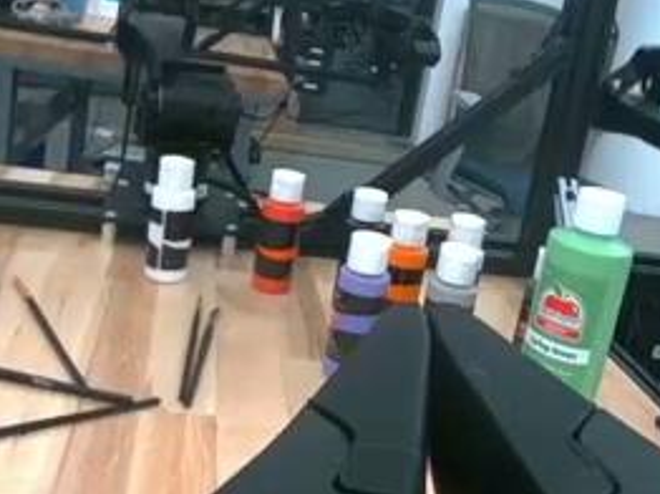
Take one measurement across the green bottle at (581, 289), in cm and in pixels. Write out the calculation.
Real span ≈ 4.8 cm
Endpoints: (537, 278), (620, 300)
Apparent span = sqrt((620 - 537)^2 + (300 - 278)^2) = 86 px
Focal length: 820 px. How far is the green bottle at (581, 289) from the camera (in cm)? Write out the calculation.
Depth = focal length * real span / apparent span = 820 * 4.8 / 86 = 45.8 cm
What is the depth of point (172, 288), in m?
0.653
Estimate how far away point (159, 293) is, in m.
0.637
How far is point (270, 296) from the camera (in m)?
0.669
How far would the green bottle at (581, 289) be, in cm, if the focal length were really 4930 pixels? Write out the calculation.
Depth = focal length * real span / apparent span = 4930 * 4.8 / 86 = 275.2 cm
